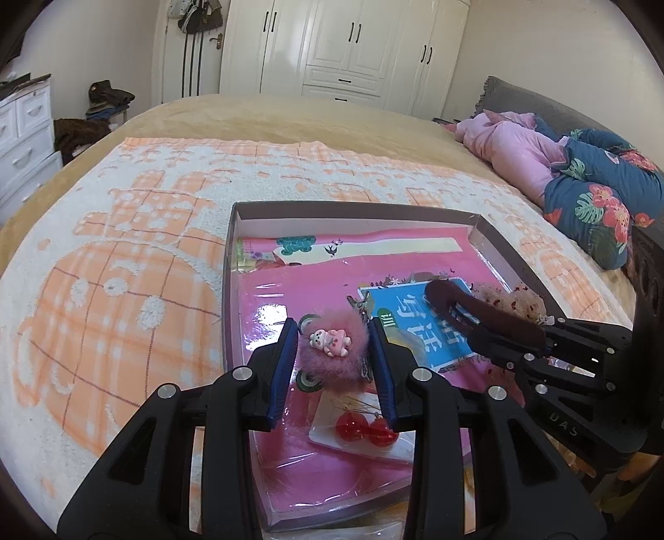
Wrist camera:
In the depth comparison of the surface at [257, 305] and the surface at [348, 100], the closer one is the surface at [257, 305].
Of the two, the surface at [189, 405] and the surface at [312, 231], the one nearest the camera is the surface at [189, 405].
The depth at the surface at [533, 241] is 365 millimeters.
